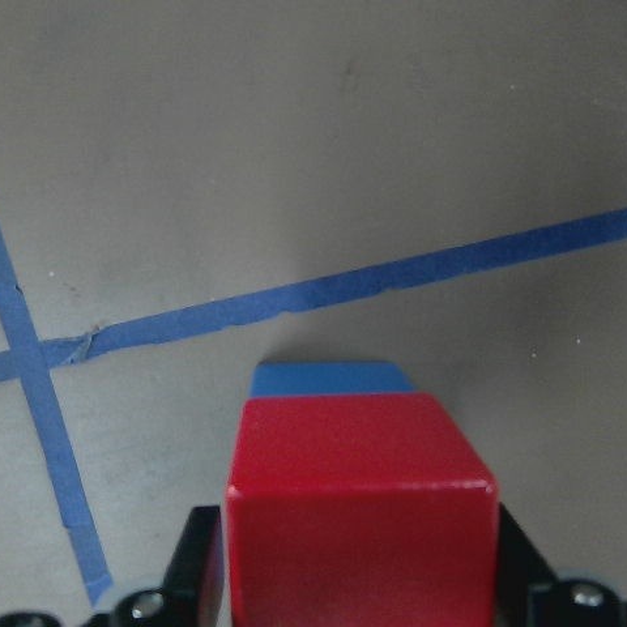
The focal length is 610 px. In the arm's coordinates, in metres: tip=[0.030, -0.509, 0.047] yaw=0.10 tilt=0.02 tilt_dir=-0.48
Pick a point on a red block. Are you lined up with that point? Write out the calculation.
Red block: pixel (359, 524)
Going straight down, the gripper lands at: (332, 461)
Gap right in the picture ≈ -0.001 m
Gap up in the picture ≈ 0.025 m, ignoring height (the point only appears below the landing spot because of the viewpoint)
Picture right, in the arm's axes = (cos(yaw), sin(yaw)) = (cos(0.10), sin(0.10)) = (0.995, 0.100)
Picture up, in the arm's axes = (-sin(yaw), cos(yaw)) = (-0.100, 0.995)
Move = gap right × picture right + gap up × picture up = -0.001 × (0.995, 0.100) + 0.025 × (-0.100, 0.995) = (-0.003, 0.025) m
Goal = tip + move = (0.030, -0.509) + (-0.003, 0.025) = (0.027, -0.484) m
Distance to move = √((-0.003)² + 0.025²) = 0.025 m
Lined up (within 0.02 m)? 0.025 ≥ 0.02, so no
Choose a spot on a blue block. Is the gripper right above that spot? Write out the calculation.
Blue block: pixel (331, 378)
Going straight down, the gripper lands at: (332, 461)
Gap right in the picture ≈ -0.002 m
Gap up in the picture ≈ 0.033 m
Picture right, in the arm's axes = (cos(yaw), sin(yaw)) = (cos(0.10), sin(0.10)) = (0.995, 0.100)
Picture up, in the arm's axes = (-sin(yaw), cos(yaw)) = (-0.100, 0.995)
Move = gap right × picture right + gap up × picture up = -0.002 × (0.995, 0.100) + 0.033 × (-0.100, 0.995) = (-0.005, 0.033) m
Goal = tip + move = (0.030, -0.509) + (-0.005, 0.033) = (0.025, -0.476) m
Distance to move = √((-0.005)² + 0.033²) = 0.033 m
Lined up (within 0.02 m)? 0.033 ≥ 0.02, so no
